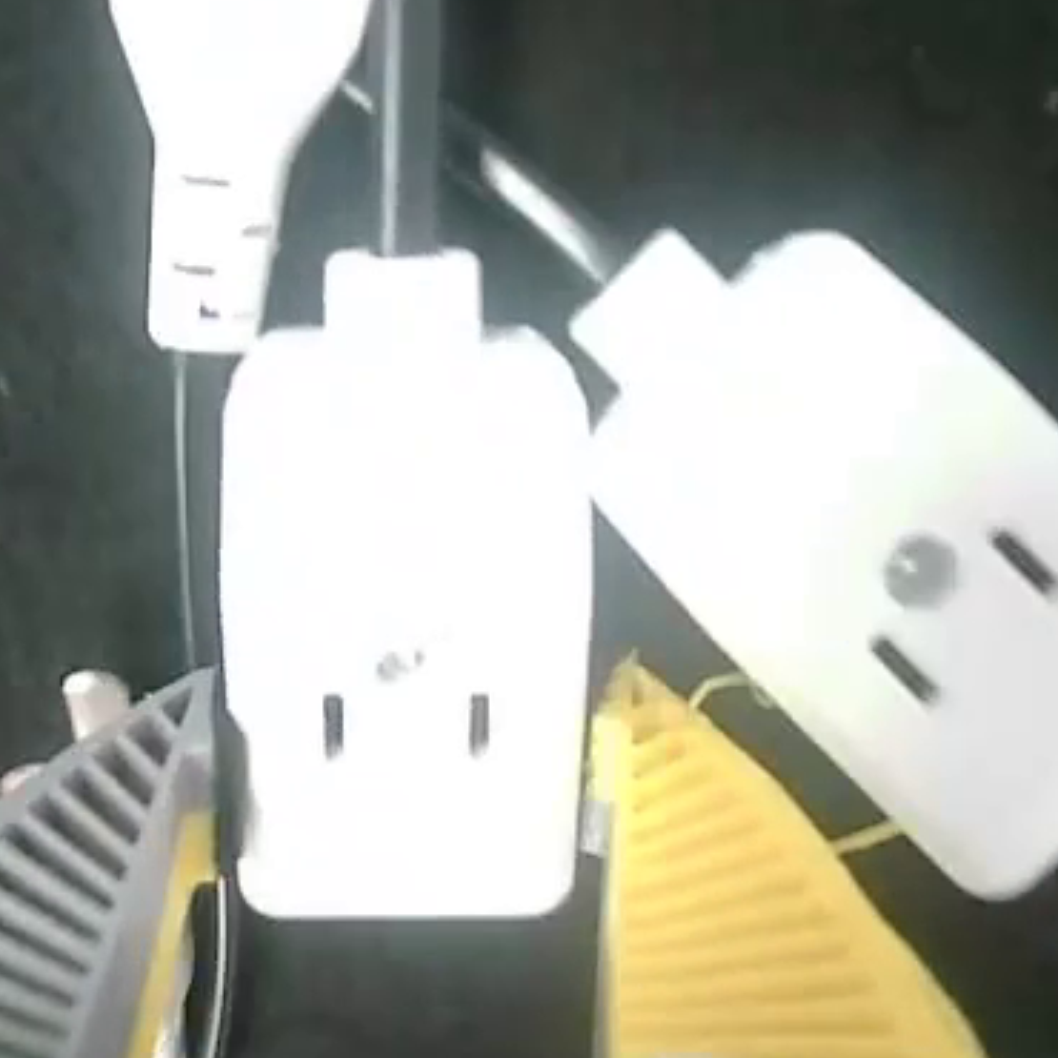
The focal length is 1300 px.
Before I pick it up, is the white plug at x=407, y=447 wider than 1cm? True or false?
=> true
